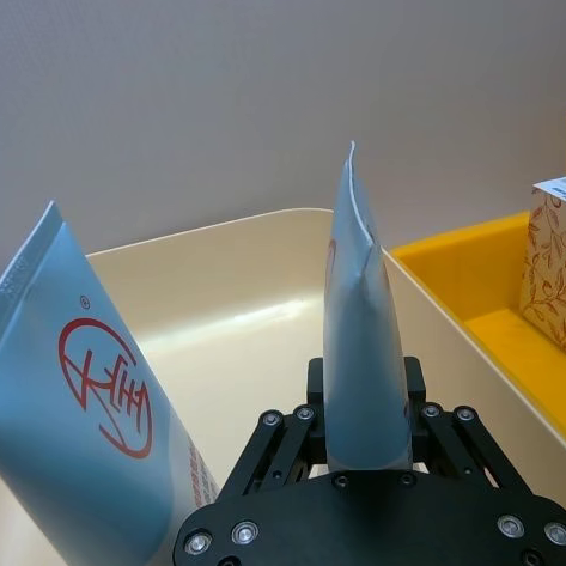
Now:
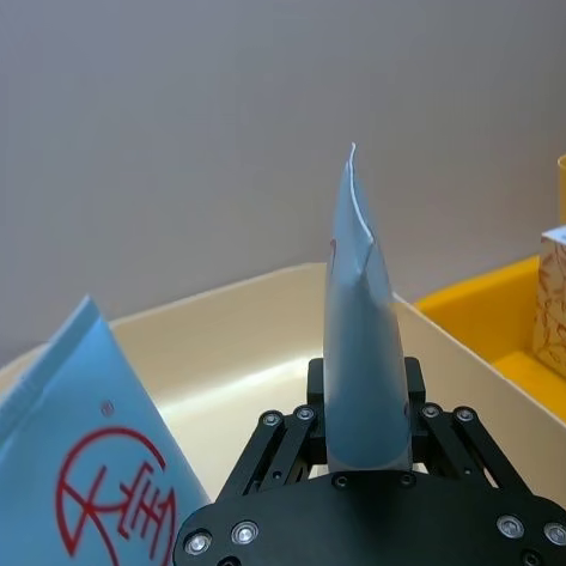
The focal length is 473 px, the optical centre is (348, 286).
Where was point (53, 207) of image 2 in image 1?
[41, 133]
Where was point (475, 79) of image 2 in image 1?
[486, 21]
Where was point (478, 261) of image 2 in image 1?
[481, 218]
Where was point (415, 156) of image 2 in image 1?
[417, 101]
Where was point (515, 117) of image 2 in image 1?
[529, 66]
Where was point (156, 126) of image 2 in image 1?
[143, 55]
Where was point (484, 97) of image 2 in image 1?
[495, 41]
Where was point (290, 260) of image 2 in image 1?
[281, 203]
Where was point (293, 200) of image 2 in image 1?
[286, 141]
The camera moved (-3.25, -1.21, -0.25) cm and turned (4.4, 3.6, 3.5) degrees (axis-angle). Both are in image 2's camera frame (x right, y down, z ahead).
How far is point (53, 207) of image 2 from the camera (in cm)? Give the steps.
Same point in image 1: (41, 133)
Lens distortion: small
Without the rotation = (41, 133) rotated by (-4.4, -3.6, -3.5) degrees = (-4, 187)
Disparity in x = -4 - 53 = -57 px
Pixels from centre = -4 - 348 = -352 px
Depth = (focal length * move right - pixels from centre * move ahead) / disparity = (473 * (-3.25) - (-352) * (-0.25)) / (-57) = (-1537.25 - 88) / (-57) = -1625.25 / (-57) = 28.5 cm
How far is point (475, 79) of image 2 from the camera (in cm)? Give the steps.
Same point in image 1: (486, 21)
Lens distortion: small
Without the rotation = (486, 21) rotated by (-4.4, -3.6, -3.5) degrees = (435, 64)
Disparity in x = 435 - 475 = -40 px
Pixels from centre = 435 - 348 = 87 px
Depth = (focal length * move right - pixels from centre * move ahead) / disparity = (473 * (-3.25) - 87 * (-0.25)) / (-40) = (-1537.25 - (-21.75)) / (-40) = -1515.5 / (-40) = 37.9 cm
